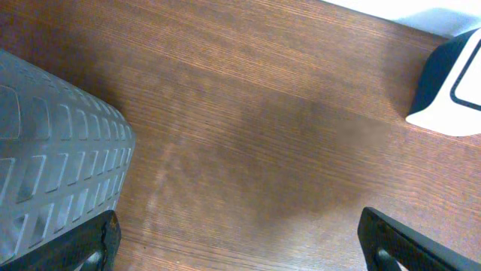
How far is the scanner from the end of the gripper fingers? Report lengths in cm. 34.3
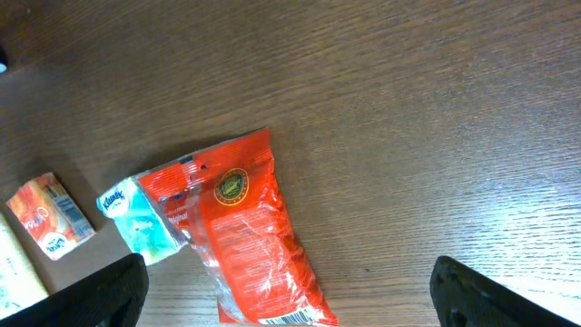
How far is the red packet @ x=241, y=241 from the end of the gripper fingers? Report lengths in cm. 12.1
